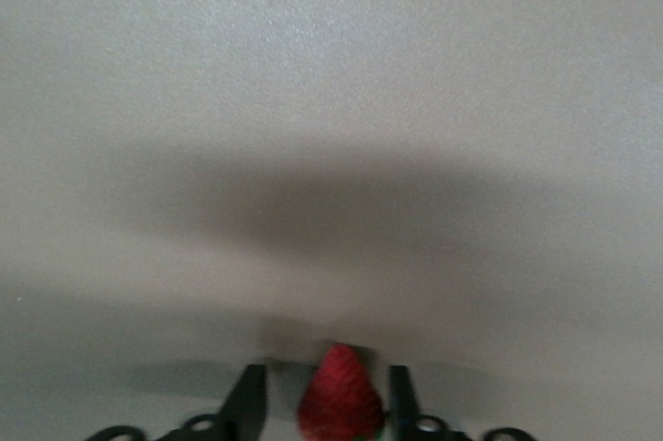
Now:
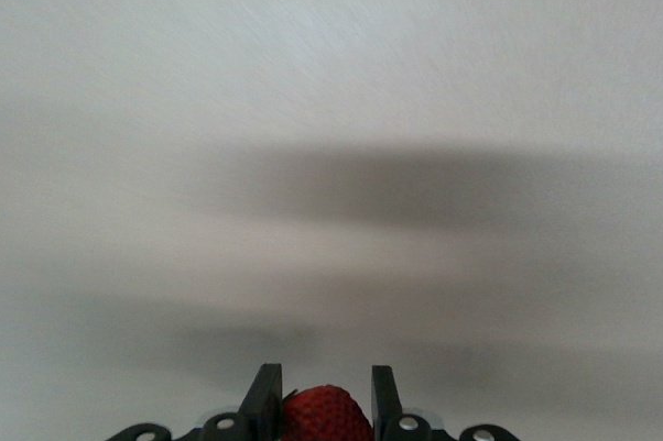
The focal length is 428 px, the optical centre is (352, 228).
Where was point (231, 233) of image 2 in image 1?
[110, 162]
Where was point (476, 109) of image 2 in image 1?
[448, 50]
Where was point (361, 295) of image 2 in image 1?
[275, 267]
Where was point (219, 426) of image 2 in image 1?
on the gripper
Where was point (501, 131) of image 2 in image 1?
[474, 84]
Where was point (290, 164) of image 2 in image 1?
[202, 79]
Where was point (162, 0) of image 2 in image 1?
out of view
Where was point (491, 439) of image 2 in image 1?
on the gripper
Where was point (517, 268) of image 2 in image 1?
[467, 258]
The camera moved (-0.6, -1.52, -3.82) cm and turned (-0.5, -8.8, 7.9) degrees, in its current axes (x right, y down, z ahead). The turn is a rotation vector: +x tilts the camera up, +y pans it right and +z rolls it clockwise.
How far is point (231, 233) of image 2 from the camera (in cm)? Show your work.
Match in image 1: (110, 162)
Lens distortion: small
Corrected for the turn = (110, 162) rotated by (0.5, 8.8, -7.9) degrees = (184, 190)
Parallax in x = 184 - 231 = -47 px
Pixels from centre = 184 - 352 = -168 px
Depth = (focal length * move right - pixels from centre * move ahead) / parallax = (428 * (-0.6) - (-168) * (-3.82)) / (-47) = (-256.8 - 641.76) / (-47) = -898.56 / (-47) = 19.1 cm
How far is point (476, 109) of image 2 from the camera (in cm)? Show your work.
Match in image 1: (448, 50)
Lens distortion: small
Corrected for the turn = (448, 50) rotated by (0.5, 8.8, -7.9) degrees = (493, 21)
Parallax in y = 21 - 109 = -88 px
Pixels from centre = 21 - 228 = -207 px
Depth = (focal length * move down - pixels from centre * move ahead) / parallax = (428 * (-1.52) - (-207) * (-3.82)) / (-88) = (-650.56 - 790.74) / (-88) = -1441.3 / (-88) = 16.4 cm
